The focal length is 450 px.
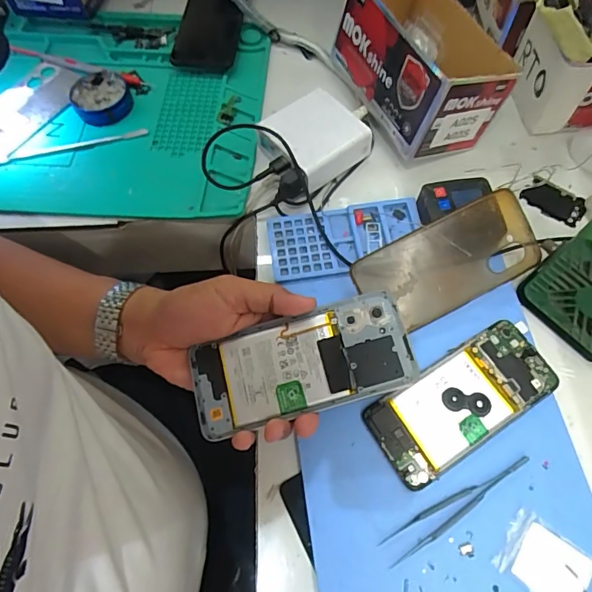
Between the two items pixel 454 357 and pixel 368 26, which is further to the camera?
pixel 368 26

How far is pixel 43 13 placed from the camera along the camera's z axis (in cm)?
58.3

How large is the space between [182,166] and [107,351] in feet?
0.72

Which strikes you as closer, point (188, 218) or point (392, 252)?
point (392, 252)

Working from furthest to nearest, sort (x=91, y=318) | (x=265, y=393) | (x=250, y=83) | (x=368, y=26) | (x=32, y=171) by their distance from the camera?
(x=250, y=83) > (x=32, y=171) > (x=368, y=26) > (x=91, y=318) > (x=265, y=393)

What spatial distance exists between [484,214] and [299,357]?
0.705ft

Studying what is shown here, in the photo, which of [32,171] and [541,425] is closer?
[541,425]

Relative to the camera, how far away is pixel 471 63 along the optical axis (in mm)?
454

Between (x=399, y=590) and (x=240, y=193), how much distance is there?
363mm

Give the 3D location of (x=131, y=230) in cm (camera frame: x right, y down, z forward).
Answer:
(-17.0, -6.9, 48.1)

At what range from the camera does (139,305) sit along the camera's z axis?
1.168 ft

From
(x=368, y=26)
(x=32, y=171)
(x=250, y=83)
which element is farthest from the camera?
(x=250, y=83)

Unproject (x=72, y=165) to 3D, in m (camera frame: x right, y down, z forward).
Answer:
(-0.239, -0.141, 0.502)

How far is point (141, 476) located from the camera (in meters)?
0.37

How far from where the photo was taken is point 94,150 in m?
0.51

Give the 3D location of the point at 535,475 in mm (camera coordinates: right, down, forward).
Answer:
(190, 141, 340)

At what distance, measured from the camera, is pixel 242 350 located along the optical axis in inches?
13.55

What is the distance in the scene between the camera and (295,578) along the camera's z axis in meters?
0.33

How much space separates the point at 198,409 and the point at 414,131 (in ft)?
1.05

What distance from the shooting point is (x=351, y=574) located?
321mm

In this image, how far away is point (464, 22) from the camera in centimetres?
45.6

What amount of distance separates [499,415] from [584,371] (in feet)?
0.33

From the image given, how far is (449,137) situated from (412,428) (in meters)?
0.29
